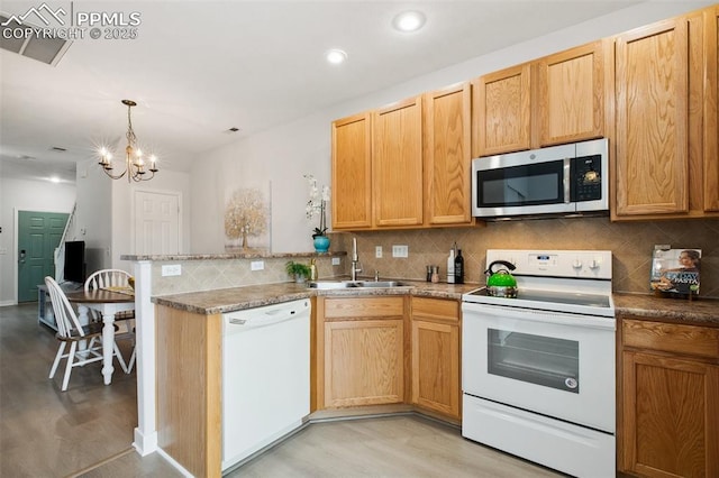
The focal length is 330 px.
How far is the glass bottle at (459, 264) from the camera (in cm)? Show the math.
Edges: (459, 248), (459, 284)
Actual span ≈ 28.1 cm
Span in the image = 284 - 248 = 36 px
Distance from the camera = focal length × actual span / span in the image = 330 × 28.1 / 36 = 257.6 cm
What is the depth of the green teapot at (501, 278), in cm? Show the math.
Edges: (501, 259), (501, 297)
Actual span ≈ 23.6 cm
Span in the image = 297 - 259 = 38 px
Distance from the camera = focal length × actual span / span in the image = 330 × 23.6 / 38 = 204.9 cm
